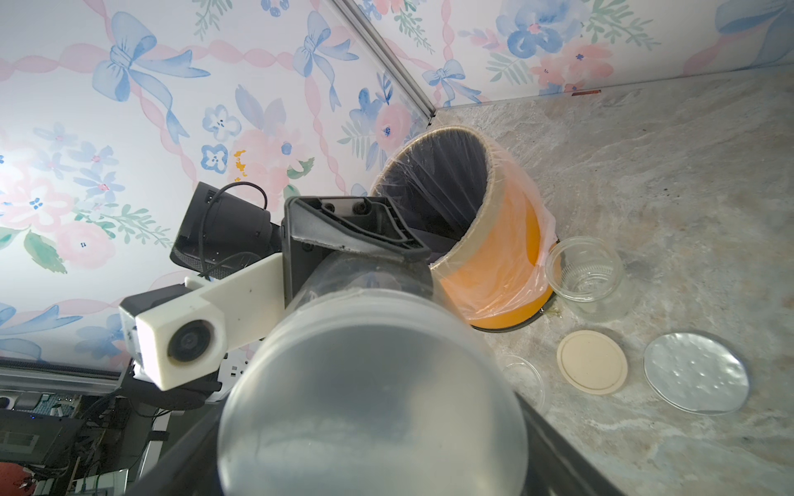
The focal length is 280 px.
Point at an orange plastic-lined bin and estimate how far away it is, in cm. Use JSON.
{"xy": [467, 200], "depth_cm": 48.2}
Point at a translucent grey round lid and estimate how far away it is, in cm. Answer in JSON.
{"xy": [696, 373], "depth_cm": 32.6}
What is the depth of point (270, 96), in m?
0.667
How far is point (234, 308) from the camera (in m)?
0.165
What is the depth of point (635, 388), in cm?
35.9
